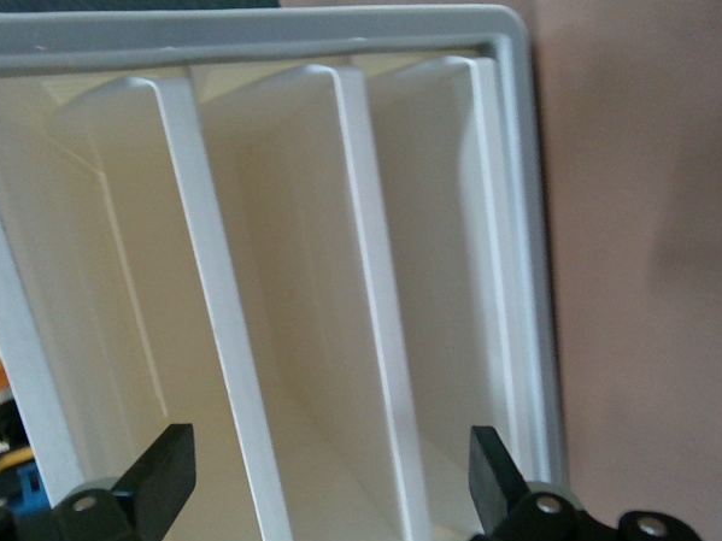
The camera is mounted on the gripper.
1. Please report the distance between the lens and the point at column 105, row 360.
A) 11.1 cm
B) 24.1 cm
B) 24.1 cm
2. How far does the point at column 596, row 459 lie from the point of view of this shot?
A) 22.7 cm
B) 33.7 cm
A) 22.7 cm
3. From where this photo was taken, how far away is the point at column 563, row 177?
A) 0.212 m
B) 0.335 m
A) 0.212 m
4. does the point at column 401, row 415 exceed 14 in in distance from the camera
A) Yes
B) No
B) No
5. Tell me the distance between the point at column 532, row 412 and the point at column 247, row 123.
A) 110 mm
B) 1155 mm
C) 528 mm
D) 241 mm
D) 241 mm
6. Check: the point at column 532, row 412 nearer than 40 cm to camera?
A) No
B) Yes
B) Yes
